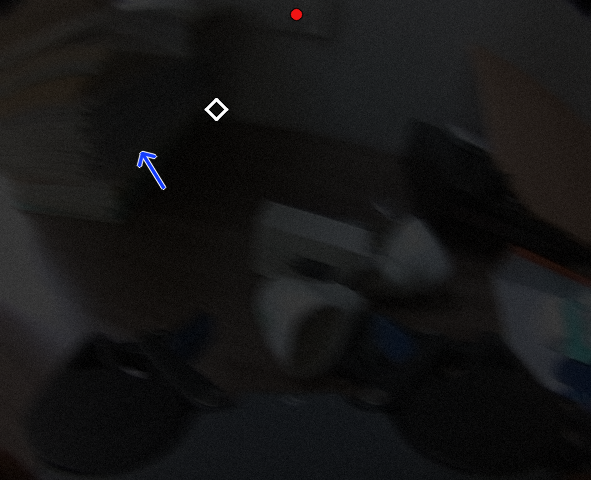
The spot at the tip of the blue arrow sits 23.7 cm from the camera.
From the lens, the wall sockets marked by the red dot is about 28.4 cm away.
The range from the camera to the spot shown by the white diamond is 41.7 cm.
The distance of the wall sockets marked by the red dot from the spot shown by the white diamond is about 21.1 cm.
